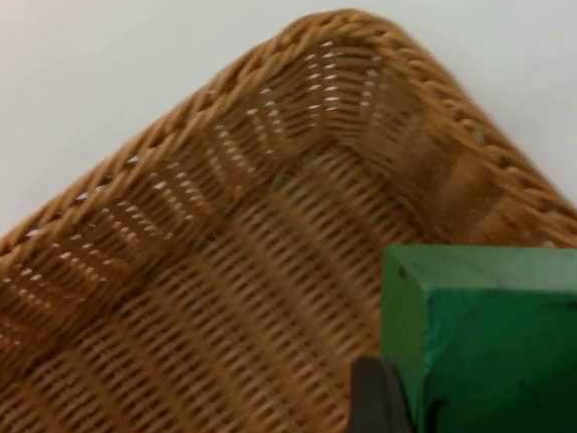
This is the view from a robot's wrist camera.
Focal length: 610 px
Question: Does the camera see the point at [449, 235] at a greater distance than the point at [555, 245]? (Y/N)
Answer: Y

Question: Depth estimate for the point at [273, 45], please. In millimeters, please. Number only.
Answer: 251

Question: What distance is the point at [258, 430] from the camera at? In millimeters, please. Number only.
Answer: 267

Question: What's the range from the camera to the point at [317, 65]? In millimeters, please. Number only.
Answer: 259

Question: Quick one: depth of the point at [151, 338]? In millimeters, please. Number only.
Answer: 280

